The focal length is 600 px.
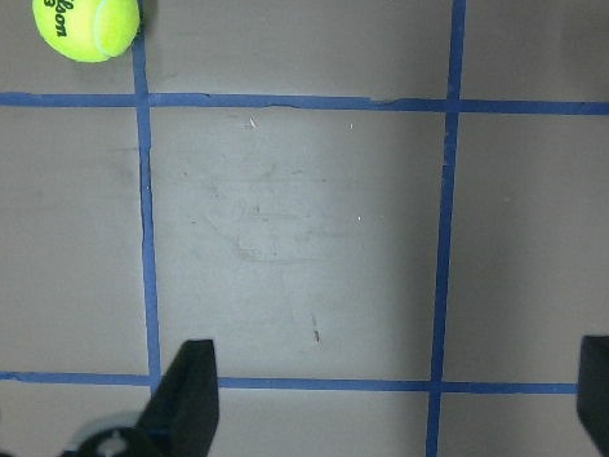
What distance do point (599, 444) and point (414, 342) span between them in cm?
37.9

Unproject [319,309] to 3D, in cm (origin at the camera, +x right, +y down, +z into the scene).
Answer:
(1.3, 6.6, 50.2)

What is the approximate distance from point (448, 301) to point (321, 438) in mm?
165

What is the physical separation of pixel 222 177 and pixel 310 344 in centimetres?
15.6

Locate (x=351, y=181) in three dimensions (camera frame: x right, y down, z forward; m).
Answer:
(0.037, -0.037, 0.472)

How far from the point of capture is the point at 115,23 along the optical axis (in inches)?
16.18

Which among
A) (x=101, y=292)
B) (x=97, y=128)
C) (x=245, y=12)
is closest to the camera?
(x=245, y=12)

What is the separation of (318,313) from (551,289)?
0.193 m

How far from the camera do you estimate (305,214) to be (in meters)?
0.482

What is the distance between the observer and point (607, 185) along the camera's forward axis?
0.457 m

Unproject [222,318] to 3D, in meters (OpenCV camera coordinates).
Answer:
(-0.067, 0.074, 0.511)

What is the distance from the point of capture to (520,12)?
0.429 metres

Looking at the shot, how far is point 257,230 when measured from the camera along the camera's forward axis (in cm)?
48.9

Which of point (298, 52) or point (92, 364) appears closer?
point (298, 52)

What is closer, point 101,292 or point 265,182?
point 265,182

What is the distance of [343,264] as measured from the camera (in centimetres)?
49.1

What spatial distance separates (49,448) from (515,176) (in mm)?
461

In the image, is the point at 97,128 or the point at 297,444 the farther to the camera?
the point at 297,444

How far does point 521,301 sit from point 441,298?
6.6 centimetres

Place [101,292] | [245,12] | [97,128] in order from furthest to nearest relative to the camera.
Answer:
[101,292], [97,128], [245,12]

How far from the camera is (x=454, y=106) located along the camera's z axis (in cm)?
45.1

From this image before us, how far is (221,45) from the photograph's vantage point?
45.4 cm

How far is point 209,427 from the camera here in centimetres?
14.0
